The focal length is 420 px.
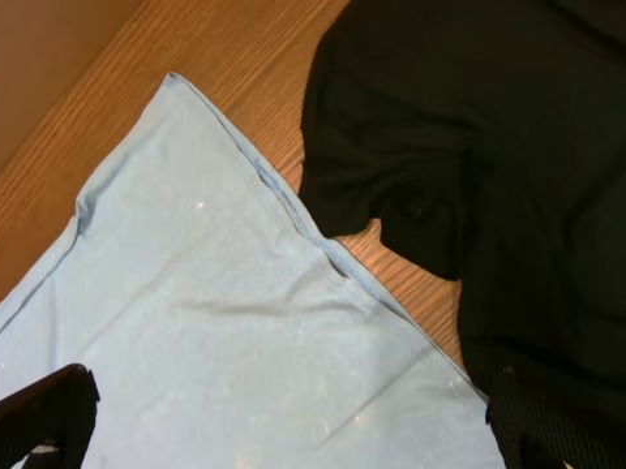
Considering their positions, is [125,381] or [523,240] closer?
[523,240]

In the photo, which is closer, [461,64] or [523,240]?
[523,240]

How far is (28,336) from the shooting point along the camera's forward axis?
45.3 centimetres

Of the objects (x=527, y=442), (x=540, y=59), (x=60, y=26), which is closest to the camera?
(x=527, y=442)

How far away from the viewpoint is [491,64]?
1.213 ft

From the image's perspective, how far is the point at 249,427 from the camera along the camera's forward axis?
39.5 centimetres

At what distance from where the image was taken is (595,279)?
1.110ft

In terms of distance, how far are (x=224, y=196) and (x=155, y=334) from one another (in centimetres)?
15.7

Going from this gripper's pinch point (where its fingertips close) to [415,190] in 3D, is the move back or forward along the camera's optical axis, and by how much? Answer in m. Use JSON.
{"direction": "forward", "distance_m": 0.269}

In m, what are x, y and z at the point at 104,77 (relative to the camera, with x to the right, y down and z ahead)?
(-0.234, -0.177, 0.461)

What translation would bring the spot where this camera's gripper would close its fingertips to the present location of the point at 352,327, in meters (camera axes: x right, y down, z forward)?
(0.040, 0.050, 0.290)

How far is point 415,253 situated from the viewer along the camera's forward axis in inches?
14.75

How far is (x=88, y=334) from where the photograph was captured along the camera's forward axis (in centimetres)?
43.7

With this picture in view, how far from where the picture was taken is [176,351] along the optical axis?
41.6cm

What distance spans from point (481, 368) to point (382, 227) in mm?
143

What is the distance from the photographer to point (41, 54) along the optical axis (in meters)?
0.41

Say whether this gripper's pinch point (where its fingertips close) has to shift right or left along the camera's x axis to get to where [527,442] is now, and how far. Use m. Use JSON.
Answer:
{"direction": "right", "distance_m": 0.047}

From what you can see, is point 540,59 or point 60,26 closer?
point 540,59

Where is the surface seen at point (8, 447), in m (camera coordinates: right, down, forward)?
(-0.049, 0.034, 0.065)

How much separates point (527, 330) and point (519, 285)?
37 millimetres

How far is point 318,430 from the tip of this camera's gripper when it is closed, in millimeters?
322

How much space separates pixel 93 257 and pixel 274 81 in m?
0.27

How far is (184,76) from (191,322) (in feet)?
0.84

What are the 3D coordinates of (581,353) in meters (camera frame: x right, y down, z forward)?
(0.207, 0.092, 0.335)

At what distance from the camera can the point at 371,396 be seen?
1.236 feet

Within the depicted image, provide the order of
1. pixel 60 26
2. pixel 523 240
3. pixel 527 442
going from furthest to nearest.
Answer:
pixel 60 26, pixel 523 240, pixel 527 442

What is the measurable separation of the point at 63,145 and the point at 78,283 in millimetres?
159
